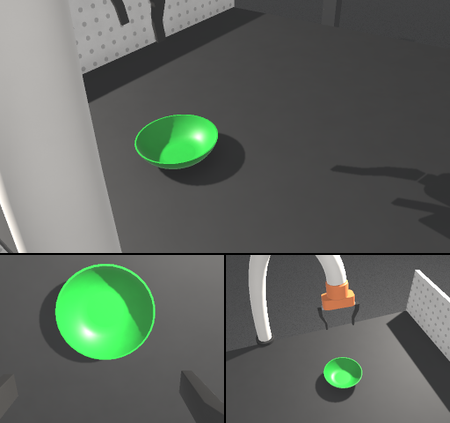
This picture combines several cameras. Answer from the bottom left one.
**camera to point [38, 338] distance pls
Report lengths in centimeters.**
40.0

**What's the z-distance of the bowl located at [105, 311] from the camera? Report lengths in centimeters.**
38.0

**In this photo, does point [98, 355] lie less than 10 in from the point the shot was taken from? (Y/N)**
N

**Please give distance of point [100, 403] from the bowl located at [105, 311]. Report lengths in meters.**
0.224

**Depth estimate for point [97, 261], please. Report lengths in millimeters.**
347

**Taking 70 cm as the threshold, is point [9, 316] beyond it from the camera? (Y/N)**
N

